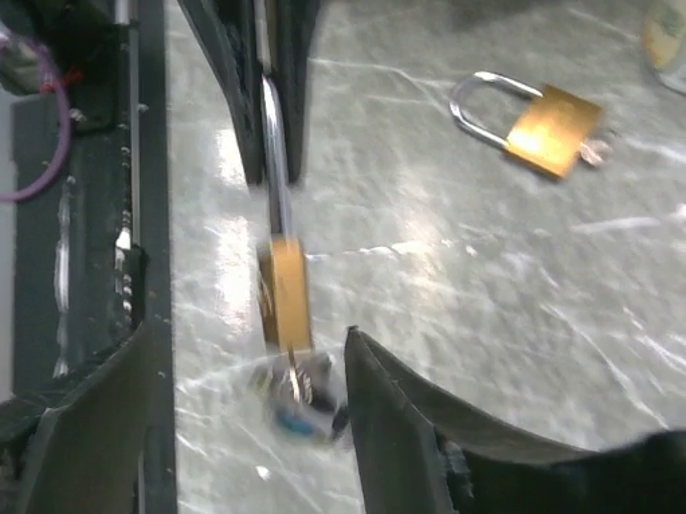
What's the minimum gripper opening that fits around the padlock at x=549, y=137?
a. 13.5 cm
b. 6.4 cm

b

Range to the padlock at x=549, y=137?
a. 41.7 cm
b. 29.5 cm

a

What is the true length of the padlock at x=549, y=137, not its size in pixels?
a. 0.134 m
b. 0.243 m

a

